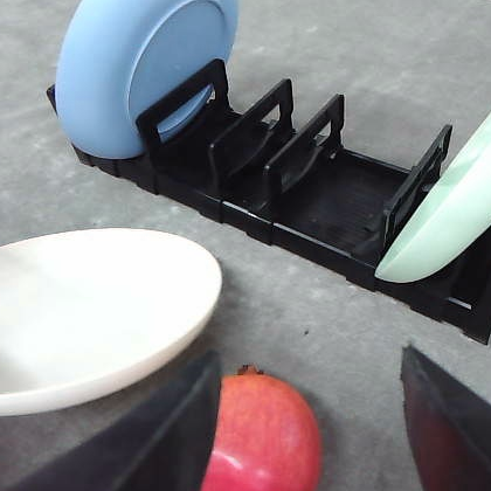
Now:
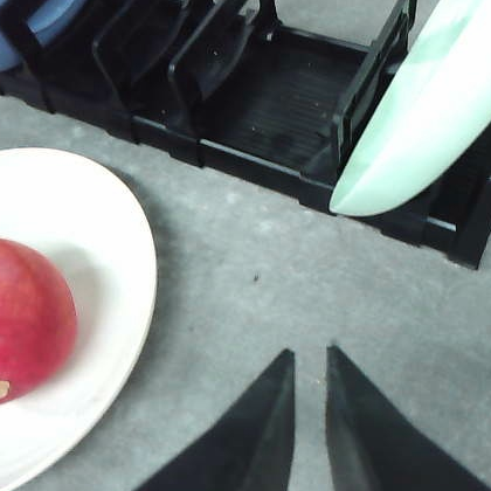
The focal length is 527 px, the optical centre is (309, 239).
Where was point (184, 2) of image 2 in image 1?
[270, 126]
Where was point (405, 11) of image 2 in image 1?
[440, 146]
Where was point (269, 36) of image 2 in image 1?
[332, 156]
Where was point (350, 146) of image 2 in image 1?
[392, 235]
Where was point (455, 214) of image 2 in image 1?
[471, 296]
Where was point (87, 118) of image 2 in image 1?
[184, 200]
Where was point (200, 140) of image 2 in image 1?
[273, 223]
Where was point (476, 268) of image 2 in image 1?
[486, 343]
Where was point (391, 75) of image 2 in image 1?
[425, 192]
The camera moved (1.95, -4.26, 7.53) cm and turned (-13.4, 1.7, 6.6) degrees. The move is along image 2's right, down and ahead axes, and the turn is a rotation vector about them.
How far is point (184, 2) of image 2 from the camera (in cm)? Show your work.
In image 1: (270, 126)
Lens distortion: small
Corrected for the turn = (270, 126) rotated by (13.4, -1.7, -6.6) degrees = (229, -6)
Disparity in x = 229 - 184 = 45 px
Pixels from centre = 229 - 309 = -80 px
Depth = (focal length * move right - pixels from centre * move ahead) / disparity = (527 * 1.95 - (-80) * 7.53) / 45 = (1027.65 - (-602.4)) / 45 = 1630.05 / 45 = 36.2 cm
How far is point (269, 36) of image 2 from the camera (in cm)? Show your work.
In image 1: (332, 156)
Lens distortion: small
Corrected for the turn = (332, 156) rotated by (13.4, -1.7, -6.6) degrees = (300, 21)
Disparity in x = 300 - 269 = 31 px
Pixels from centre = 300 - 309 = -9 px
Depth = (focal length * move right - pixels from centre * move ahead) / disparity = (527 * 1.95 - (-9) * 7.53) / 31 = (1027.65 - (-67.77)) / 31 = 1095.42 / 31 = 35.3 cm
